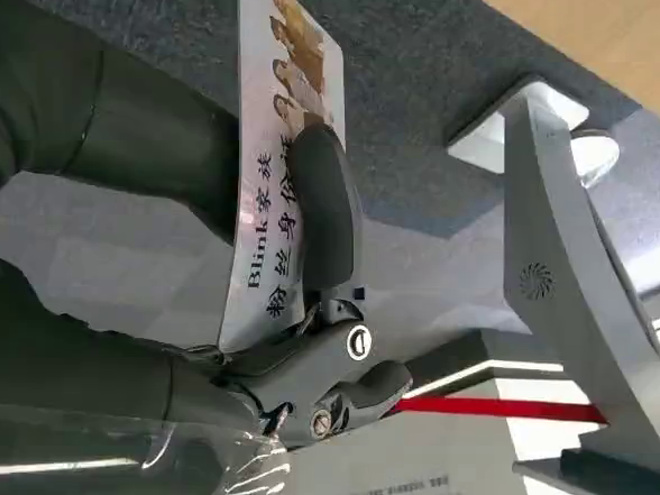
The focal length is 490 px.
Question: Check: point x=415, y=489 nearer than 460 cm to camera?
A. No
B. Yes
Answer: B.

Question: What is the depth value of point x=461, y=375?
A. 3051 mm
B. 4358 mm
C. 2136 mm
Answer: A.

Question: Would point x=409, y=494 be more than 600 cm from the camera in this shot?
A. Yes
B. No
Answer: B.

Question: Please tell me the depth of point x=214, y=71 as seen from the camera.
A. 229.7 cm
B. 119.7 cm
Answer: B.

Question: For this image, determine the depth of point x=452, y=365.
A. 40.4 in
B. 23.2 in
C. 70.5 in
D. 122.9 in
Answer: D.

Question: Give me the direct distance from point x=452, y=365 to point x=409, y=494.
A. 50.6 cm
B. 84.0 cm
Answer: B.

